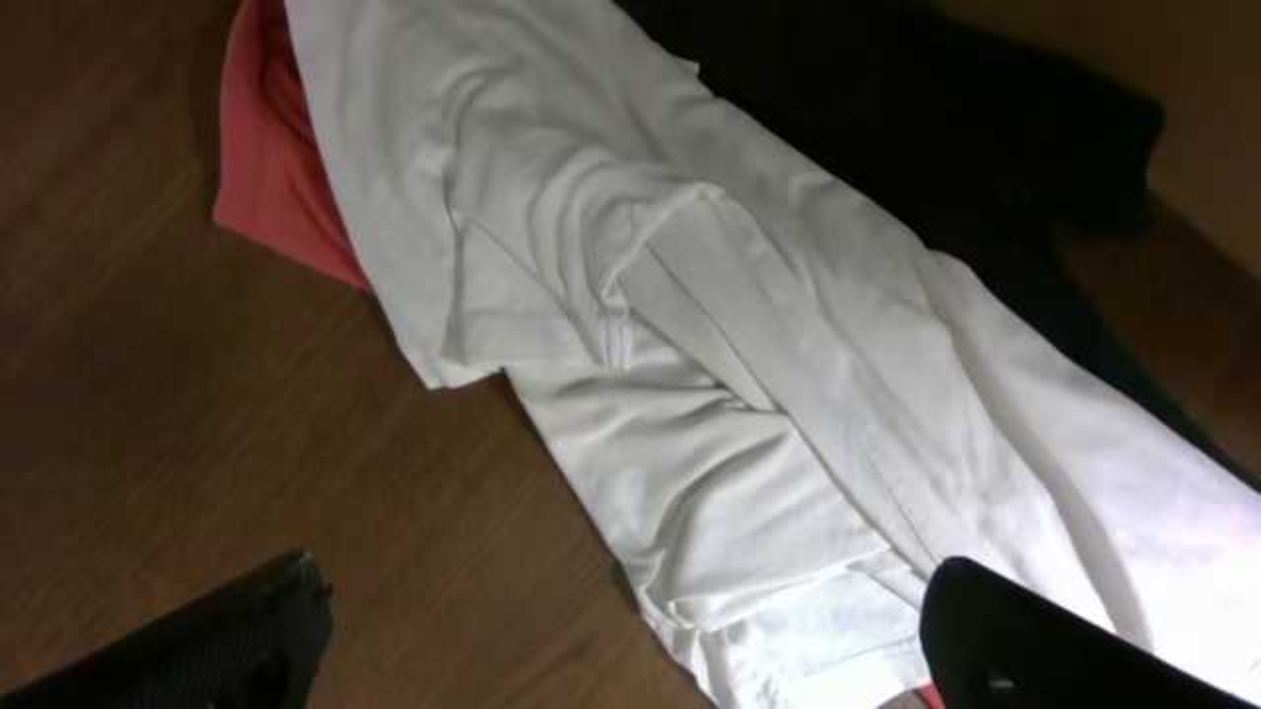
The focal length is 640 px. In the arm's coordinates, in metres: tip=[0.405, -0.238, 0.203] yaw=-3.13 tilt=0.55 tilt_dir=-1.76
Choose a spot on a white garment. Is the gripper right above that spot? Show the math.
White garment: pixel (816, 424)
Where the gripper would land: (574, 477)
Gap right in the picture ~ 0.103 m
Gap up in the picture ~ 0.025 m
Picture right, in the arm's axes = (cos(yaw), sin(yaw)) = (cos(-3.13), sin(-3.13)) = (-1.000, -0.012)
Picture up, in the arm's axes = (-sin(yaw), cos(yaw)) = (0.012, -1.000)
Move = gap right * picture right + gap up * picture up = 0.103 * (-1.000, -0.012) + 0.025 * (0.012, -1.000) = (-0.103, -0.026) m
New position = tip + move = (0.405, -0.238) + (-0.103, -0.026) = (0.302, -0.264) m
Length of the move = sqrt((-0.103)**2 + (-0.026)**2) = 0.106 m
Lined up (within 0.02 m)? 0.106 >= 0.02, so no
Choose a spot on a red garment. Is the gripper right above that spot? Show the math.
Red garment: pixel (278, 207)
Where the gripper would land: (574, 477)
Gap right in the picture ~ -0.136 m
Gap up in the picture ~ 0.122 m
Picture right, in the arm's axes = (cos(yaw), sin(yaw)) = (cos(-3.13), sin(-3.13)) = (-1.000, -0.012)
Picture up, in the arm's axes = (-sin(yaw), cos(yaw)) = (0.012, -1.000)
Move = gap right * picture right + gap up * picture up = -0.136 * (-1.000, -0.012) + 0.122 * (0.012, -1.000) = (0.137, -0.120) m
New position = tip + move = (0.405, -0.238) + (0.137, -0.120) = (0.542, -0.358) m
Length of the move = sqrt(0.137**2 + (-0.120)**2) = 0.182 m
Lined up (within 0.02 m)? 0.182 >= 0.02, so no
